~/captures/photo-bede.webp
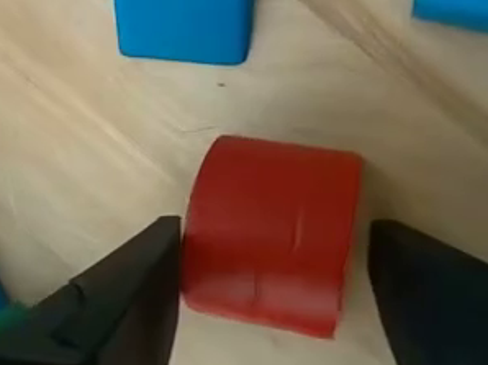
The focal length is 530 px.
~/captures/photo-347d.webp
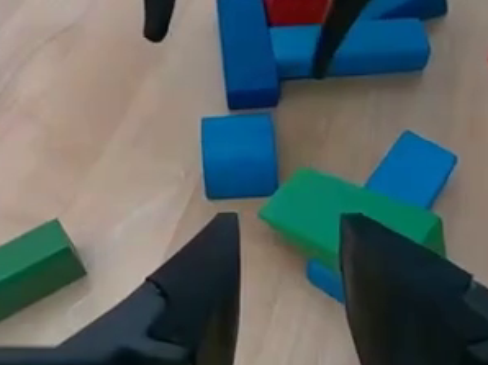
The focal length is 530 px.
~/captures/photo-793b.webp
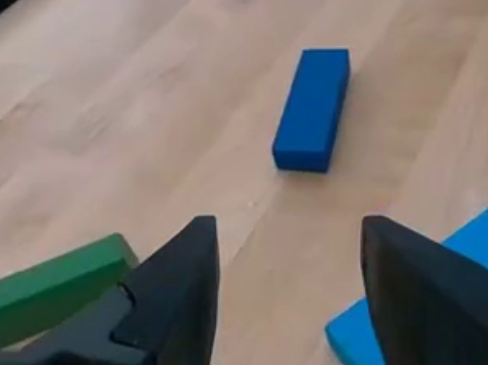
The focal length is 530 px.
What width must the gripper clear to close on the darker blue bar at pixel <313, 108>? roughly 0.027 m
